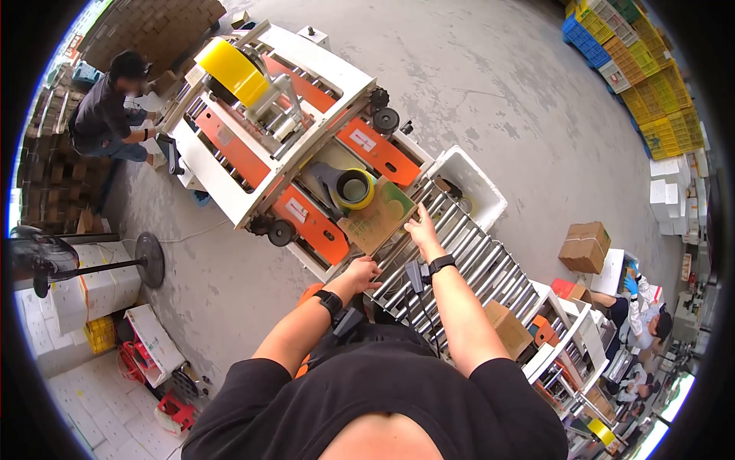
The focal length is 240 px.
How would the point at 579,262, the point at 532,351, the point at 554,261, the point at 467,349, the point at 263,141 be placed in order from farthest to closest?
the point at 554,261 → the point at 579,262 → the point at 532,351 → the point at 263,141 → the point at 467,349

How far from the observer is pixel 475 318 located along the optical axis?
0.32m

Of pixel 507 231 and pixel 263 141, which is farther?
pixel 507 231

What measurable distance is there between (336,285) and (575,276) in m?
1.66

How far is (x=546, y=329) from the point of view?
0.63 meters

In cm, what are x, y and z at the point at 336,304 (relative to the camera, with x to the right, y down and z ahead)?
(-6.0, 14.4, 42.5)

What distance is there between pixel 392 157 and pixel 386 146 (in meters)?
0.04

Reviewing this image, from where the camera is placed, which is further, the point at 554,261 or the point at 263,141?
the point at 554,261

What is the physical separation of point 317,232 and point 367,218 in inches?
6.02

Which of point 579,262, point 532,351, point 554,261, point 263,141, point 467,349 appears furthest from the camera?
point 554,261

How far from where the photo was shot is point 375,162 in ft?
2.16

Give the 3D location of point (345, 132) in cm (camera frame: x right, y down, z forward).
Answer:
(-6.7, -28.1, 65.0)

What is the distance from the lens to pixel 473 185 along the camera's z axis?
107.2 cm

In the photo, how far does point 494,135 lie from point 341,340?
55.42 inches

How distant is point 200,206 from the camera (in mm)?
1309

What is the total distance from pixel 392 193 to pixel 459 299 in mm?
344

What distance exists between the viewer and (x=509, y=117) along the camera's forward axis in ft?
3.99

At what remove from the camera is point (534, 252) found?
121.6 cm

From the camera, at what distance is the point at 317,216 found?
667 millimetres

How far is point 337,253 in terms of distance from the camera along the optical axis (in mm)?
666

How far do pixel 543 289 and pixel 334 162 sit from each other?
2.858ft

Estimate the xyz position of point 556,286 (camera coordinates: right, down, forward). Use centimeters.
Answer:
(122.5, 37.9, 113.3)
